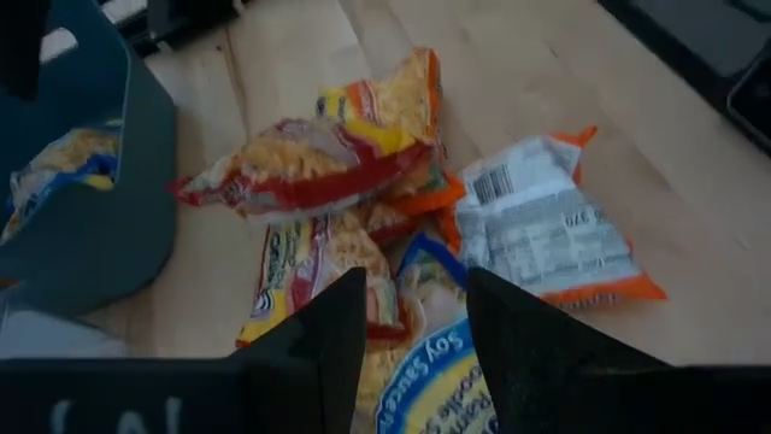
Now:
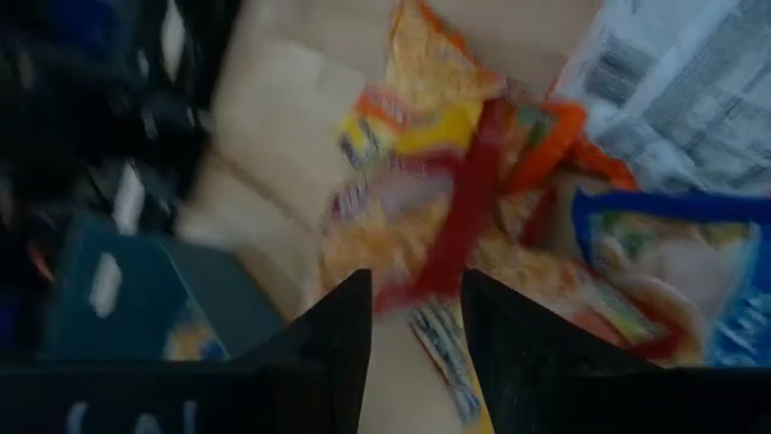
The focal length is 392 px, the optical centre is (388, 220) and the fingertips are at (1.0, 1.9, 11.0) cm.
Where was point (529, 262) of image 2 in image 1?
[365, 244]
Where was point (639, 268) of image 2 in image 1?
[417, 290]
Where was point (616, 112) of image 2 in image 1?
[477, 205]
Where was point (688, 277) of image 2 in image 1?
[434, 310]
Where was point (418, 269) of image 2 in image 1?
[299, 180]
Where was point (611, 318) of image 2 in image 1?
[380, 303]
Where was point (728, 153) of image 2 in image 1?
[506, 266]
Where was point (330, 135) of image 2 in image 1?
[315, 89]
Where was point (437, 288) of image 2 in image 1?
[302, 204]
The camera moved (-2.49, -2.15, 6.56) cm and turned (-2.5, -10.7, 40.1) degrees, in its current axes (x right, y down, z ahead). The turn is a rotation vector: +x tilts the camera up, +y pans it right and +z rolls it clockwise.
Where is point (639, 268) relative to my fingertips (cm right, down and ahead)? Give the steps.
Match in image 1: (417, 290)
Lens distortion: small
Without the rotation = (417, 290) rotated by (2.5, 10.7, -40.1) degrees = (521, 215)
Parallax in x = 521 − 639 = -118 px
Pixels from centre = 521 − 388 = 133 px
Depth = (focal length × move right − pixels from centre × move ahead) / parallax = (392 × (-2.49) − 133 × 6.56) / (-118) = (-976.08 − 872.48) / (-118) = -1848.56 / (-118) = 15.7 cm
Right of the camera = (x − centre x) × depth / focal length = (639 − 388) × 15.7 / 392 = 10.1 cm
Down from the camera = (y − centre y) × depth / focal length = (268 − 220) × 15.7 / 392 = 1.9 cm
Offset = (right, down, depth) − fingertips = (10.1, 1.9, 15.7) − (1.0, 1.9, 11.0) = (9.1, 0.0, 4.7) cm
If I closed now, would that point be between the fingertips? no
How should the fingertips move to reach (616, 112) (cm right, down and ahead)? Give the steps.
Match in image 1: (477, 205)
Lens distortion: small
Without the rotation = (477, 205) rotated by (2.5, 10.7, -40.1) degrees = (514, 105)
Parallax in x = 514 − 616 = -102 px
Pixels from centre = 514 − 388 = 126 px
Depth = (focal length × move right − pixels from centre × move ahead) / parallax = (392 × (-2.49) − 126 × 6.56) / (-102) = (-976.08 − 826.56) / (-102) = -1802.64 / (-102) = 17.7 cm
Right of the camera ≈ 10.5 cm
Down from the camera ≈ -4.9 cm
Offset = (right, down, depth) − fingertips = (10.5, -4.9, 17.7) − (1.0, 1.9, 11.0) = (9.5, -6.8, 6.7) cm
If I closed now, would that point be between the fingertips? no
